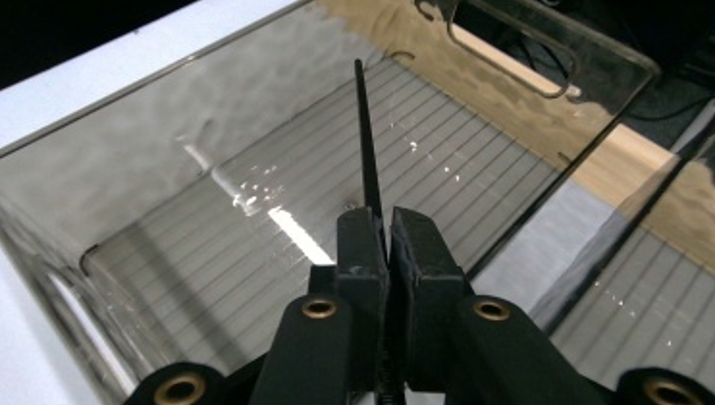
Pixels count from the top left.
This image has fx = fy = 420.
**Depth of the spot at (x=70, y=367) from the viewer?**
18.2 cm

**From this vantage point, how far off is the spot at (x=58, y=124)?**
16.2 cm

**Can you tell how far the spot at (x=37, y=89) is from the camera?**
27.3 cm

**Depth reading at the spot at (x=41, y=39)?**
30.5 cm

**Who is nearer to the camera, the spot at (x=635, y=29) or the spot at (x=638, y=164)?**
the spot at (x=638, y=164)

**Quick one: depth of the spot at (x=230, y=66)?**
20.9 cm

